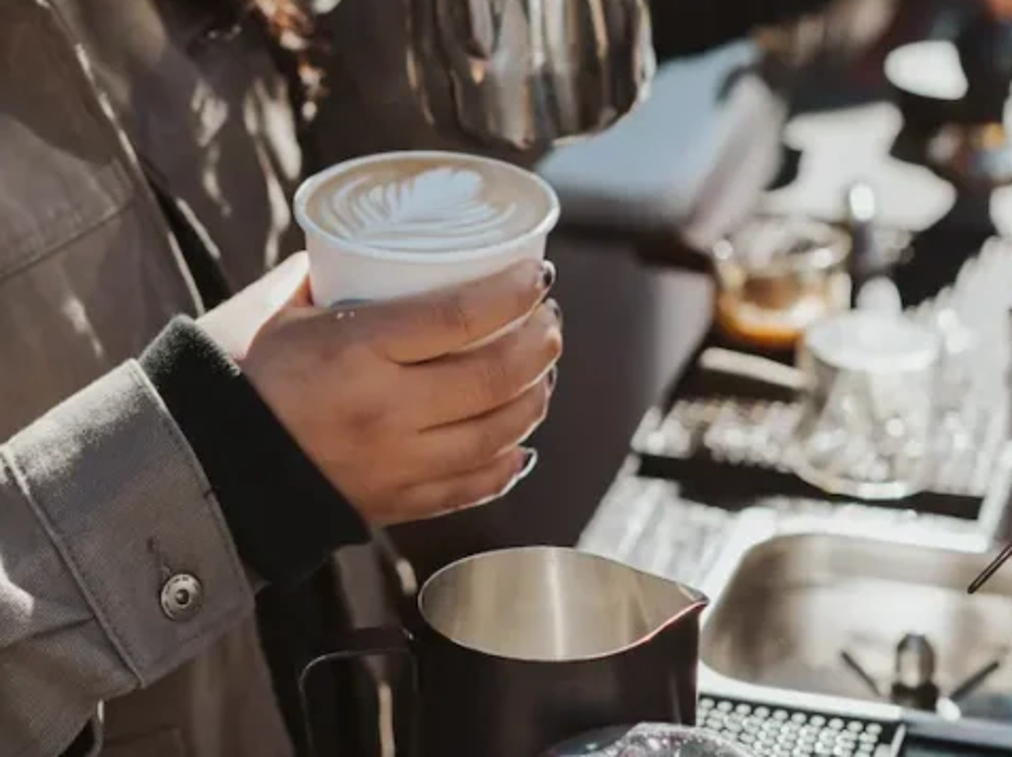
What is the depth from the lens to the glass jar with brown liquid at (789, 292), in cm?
187.0
